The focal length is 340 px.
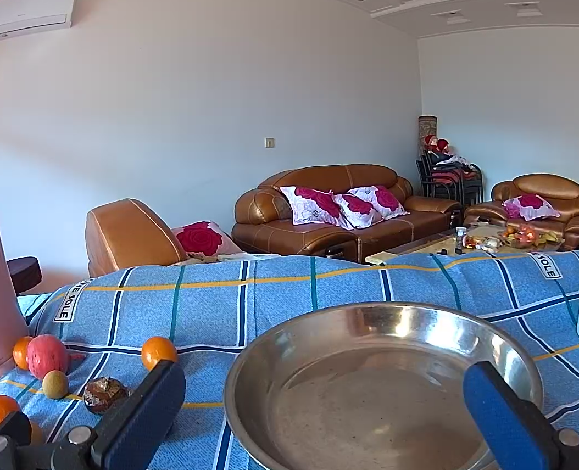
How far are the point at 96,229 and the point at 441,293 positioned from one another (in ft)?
4.494

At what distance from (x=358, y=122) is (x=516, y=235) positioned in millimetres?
2335

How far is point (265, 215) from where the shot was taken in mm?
2554

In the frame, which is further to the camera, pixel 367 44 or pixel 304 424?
pixel 367 44

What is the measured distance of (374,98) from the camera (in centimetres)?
368.9

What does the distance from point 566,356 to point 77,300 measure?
55.9cm

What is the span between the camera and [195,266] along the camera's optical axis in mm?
395

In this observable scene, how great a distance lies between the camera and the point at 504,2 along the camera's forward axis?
2477 millimetres

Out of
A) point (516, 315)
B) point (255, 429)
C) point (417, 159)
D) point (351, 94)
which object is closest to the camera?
point (255, 429)

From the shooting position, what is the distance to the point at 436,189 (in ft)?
12.433

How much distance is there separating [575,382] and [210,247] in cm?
189.5

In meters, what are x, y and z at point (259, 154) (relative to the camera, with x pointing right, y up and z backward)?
(-0.272, 0.703, -2.892)

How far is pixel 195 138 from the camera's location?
8.315 ft

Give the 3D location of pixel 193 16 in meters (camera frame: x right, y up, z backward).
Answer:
(-0.845, 1.839, -2.324)

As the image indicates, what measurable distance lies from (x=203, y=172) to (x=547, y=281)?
2.553 m

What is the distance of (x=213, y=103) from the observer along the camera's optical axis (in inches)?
101.57

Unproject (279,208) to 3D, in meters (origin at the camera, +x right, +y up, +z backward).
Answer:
(-0.078, 0.199, -2.570)

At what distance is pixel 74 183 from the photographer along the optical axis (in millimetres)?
2015

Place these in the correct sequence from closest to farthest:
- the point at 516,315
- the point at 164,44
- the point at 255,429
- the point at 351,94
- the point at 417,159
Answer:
the point at 255,429 → the point at 516,315 → the point at 164,44 → the point at 351,94 → the point at 417,159

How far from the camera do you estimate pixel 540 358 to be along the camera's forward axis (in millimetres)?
244

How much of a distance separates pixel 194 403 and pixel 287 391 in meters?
0.080

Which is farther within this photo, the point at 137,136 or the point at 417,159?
the point at 417,159

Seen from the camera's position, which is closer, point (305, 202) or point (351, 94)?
point (305, 202)
